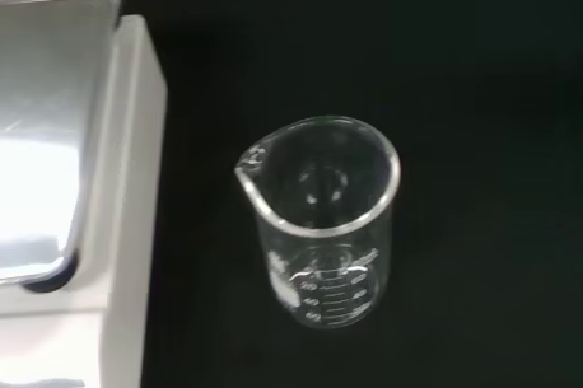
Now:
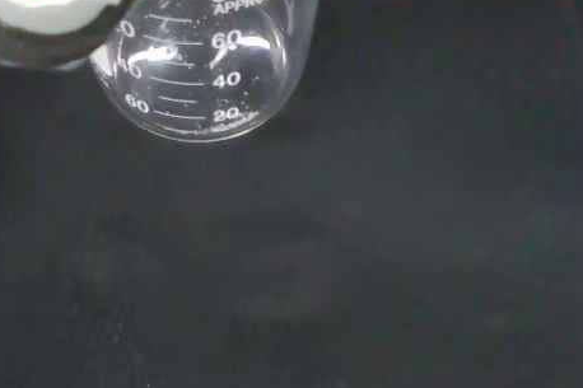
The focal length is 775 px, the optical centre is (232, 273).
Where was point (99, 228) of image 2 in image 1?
[278, 359]
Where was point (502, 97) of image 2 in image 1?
[580, 253]
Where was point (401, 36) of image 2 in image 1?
[497, 213]
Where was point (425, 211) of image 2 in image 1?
[517, 342]
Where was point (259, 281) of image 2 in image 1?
out of view
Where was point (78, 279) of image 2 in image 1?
out of view
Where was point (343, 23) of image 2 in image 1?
[451, 207]
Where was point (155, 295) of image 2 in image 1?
out of view
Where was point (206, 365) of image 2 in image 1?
out of view
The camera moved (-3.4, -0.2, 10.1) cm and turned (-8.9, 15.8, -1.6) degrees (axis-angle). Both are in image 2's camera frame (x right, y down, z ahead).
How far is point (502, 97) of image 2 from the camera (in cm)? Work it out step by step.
Same point in image 1: (580, 253)
Lens distortion: small
With the camera's turn undone = (580, 253) rotated by (8.9, -15.8, 1.6) degrees = (351, 143)
Disparity in x = 351 − 502 = -151 px
Pixels from centre = 351 − 232 = 119 px
Depth = (focal length × move right − pixels from centre × move ahead) ÷ disparity = (775 × (-3.4) − 119 × 10.1) ÷ (-151) = (-2635 − 1201.9) ÷ (-151) = -3836.9 ÷ (-151) = 25.4 cm
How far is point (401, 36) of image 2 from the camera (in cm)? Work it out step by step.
Same point in image 1: (497, 213)
Lens distortion: small
With the camera's turn undone = (497, 213) rotated by (8.9, -15.8, 1.6) degrees = (280, 100)
Disparity in x = 280 − 401 = -121 px
Pixels from centre = 280 − 232 = 48 px
Depth = (focal length × move right − pixels from centre × move ahead) ÷ disparity = (775 × (-3.4) − 48 × 10.1) ÷ (-121) = (-2635 − 484.8) ÷ (-121) = -3119.8 ÷ (-121) = 25.8 cm
